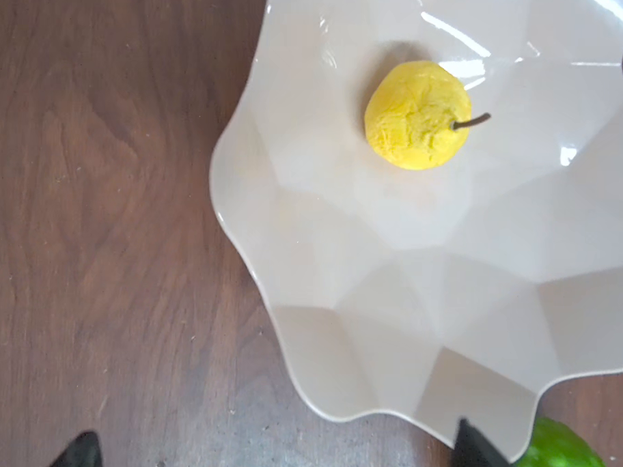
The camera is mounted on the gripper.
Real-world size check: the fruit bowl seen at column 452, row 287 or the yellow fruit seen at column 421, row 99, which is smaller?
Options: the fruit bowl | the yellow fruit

the yellow fruit

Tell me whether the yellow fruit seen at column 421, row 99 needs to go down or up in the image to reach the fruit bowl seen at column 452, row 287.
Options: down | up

down

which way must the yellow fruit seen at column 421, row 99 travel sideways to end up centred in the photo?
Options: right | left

left

